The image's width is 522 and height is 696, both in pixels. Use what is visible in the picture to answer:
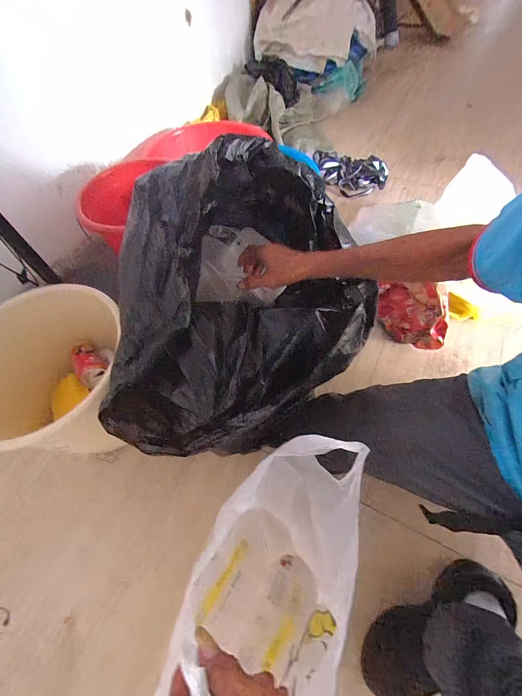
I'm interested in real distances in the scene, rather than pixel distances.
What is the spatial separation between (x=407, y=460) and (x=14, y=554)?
80.6 centimetres

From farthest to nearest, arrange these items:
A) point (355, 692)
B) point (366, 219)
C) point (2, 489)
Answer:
point (366, 219) > point (2, 489) > point (355, 692)

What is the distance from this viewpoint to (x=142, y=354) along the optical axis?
0.41 meters

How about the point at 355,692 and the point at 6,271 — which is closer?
the point at 355,692

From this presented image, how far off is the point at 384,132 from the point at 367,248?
140.2cm

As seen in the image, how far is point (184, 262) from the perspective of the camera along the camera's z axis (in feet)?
1.36

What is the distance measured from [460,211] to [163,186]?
86.9 cm

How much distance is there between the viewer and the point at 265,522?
57.6cm

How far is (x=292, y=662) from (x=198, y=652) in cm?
35.2

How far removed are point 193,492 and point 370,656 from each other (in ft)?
1.36

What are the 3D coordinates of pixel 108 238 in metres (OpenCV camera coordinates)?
(-0.374, -0.269, 0.704)

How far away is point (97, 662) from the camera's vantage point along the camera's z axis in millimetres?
514

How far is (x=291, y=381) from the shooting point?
0.49 meters

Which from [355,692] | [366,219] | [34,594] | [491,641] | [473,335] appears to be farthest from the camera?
[366,219]

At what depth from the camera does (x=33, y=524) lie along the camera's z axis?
24.78 inches

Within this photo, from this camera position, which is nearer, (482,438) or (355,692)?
(482,438)

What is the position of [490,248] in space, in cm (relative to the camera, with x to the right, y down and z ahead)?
(24.7, -10.7, 30.9)

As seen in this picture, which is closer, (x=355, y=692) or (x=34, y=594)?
(x=355, y=692)

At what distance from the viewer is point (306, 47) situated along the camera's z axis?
4.497 ft

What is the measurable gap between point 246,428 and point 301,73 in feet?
5.75

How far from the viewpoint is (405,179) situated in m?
1.11

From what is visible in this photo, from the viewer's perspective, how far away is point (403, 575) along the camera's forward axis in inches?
21.62

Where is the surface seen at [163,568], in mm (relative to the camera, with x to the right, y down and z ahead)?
(-194, 437, 569)
